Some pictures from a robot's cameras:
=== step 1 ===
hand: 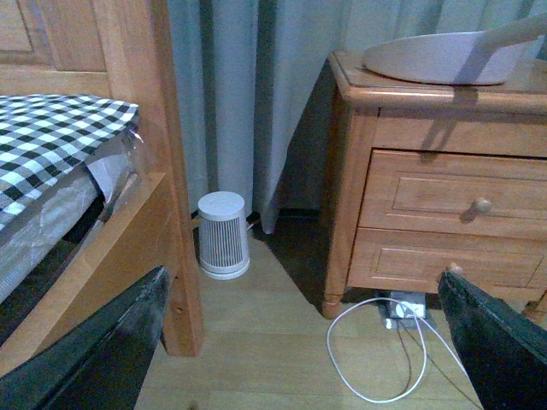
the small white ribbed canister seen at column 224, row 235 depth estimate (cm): 81.4
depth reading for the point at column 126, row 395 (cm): 7.9
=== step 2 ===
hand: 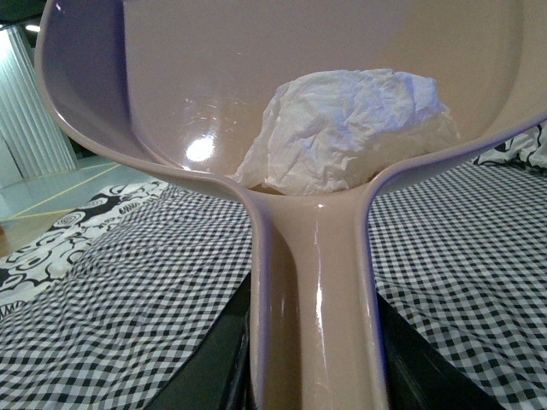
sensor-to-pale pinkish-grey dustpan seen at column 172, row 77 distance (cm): 19.2
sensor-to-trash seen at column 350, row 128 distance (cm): 11.2
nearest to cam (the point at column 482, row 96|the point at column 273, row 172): point at column 273, row 172
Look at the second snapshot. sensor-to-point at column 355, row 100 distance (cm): 11.7
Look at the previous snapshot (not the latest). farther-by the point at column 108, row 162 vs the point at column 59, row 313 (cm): 12.6
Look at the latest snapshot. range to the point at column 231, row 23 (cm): 19.2
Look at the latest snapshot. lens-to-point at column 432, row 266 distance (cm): 63.6
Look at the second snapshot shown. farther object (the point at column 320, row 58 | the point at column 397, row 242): point at column 397, row 242
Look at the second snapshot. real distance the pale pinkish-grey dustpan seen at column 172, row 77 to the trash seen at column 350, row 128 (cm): 12.4
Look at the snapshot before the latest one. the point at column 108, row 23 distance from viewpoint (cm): 37.3
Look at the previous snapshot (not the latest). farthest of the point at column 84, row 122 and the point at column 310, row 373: point at column 310, row 373
